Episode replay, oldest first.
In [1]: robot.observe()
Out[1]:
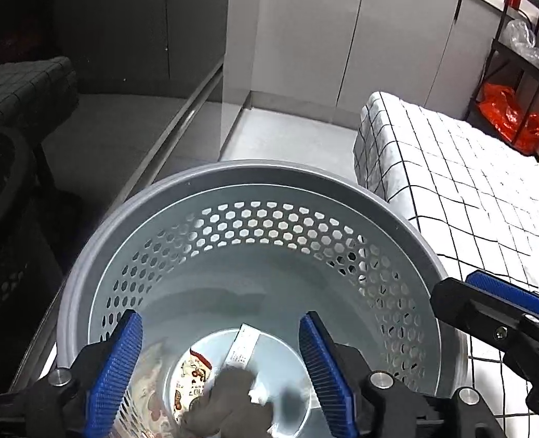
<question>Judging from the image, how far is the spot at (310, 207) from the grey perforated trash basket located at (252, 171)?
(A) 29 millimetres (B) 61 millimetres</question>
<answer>B</answer>
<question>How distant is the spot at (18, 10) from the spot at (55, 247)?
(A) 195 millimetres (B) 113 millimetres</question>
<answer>A</answer>
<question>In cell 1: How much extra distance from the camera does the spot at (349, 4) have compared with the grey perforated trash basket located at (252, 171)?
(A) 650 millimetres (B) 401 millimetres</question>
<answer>A</answer>
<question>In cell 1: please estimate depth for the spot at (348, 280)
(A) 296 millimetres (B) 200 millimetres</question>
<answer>A</answer>
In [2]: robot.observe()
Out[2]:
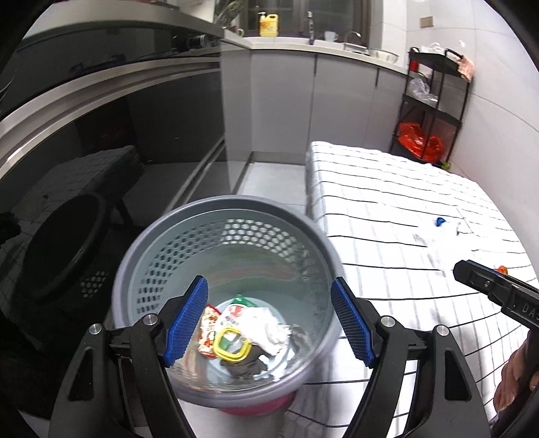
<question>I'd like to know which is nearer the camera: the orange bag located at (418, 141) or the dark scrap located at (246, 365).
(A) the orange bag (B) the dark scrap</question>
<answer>B</answer>
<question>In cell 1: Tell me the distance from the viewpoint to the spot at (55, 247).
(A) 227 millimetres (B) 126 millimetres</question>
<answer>A</answer>
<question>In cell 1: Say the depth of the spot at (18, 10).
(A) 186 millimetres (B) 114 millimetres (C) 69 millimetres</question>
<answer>B</answer>
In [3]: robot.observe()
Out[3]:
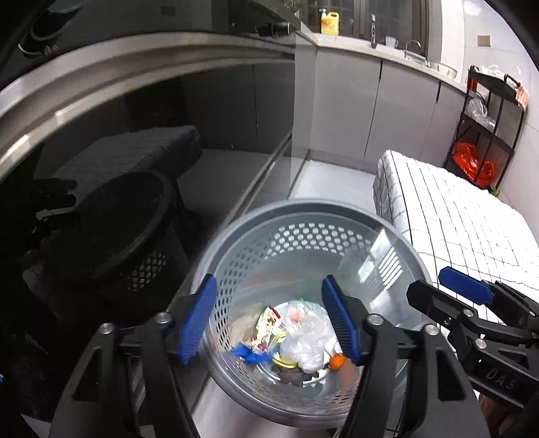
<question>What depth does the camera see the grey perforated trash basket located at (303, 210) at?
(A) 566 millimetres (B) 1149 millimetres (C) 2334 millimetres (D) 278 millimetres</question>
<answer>D</answer>
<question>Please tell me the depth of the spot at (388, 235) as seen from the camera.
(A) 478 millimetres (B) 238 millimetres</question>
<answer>B</answer>
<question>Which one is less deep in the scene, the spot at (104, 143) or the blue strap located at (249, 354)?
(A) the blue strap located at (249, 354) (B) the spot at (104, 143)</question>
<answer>B</answer>
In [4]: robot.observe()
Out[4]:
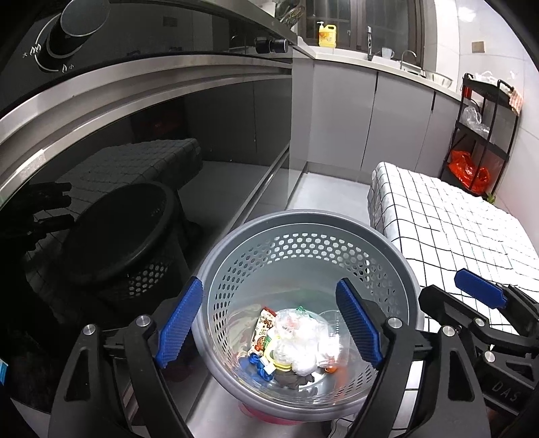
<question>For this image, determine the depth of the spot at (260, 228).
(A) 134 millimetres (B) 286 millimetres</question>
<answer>B</answer>
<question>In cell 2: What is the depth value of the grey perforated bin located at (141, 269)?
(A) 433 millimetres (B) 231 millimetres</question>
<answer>B</answer>
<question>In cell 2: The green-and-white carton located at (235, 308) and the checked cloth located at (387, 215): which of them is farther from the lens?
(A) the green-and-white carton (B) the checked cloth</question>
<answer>A</answer>
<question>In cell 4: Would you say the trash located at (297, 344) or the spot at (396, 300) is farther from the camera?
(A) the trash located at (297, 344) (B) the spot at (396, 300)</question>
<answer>A</answer>
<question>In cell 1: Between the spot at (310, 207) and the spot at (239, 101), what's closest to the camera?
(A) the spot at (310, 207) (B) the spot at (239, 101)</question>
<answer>A</answer>
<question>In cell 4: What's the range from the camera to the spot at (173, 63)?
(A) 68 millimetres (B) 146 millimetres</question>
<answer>B</answer>
